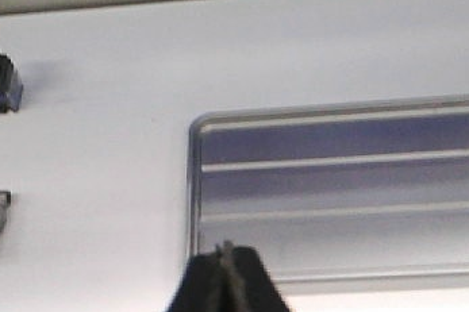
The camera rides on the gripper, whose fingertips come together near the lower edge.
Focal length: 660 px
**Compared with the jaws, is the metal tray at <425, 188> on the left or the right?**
right

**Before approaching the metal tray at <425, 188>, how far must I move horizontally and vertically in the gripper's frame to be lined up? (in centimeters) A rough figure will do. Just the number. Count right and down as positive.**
[14, 13]

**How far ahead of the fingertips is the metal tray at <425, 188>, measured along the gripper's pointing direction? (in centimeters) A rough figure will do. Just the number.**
31

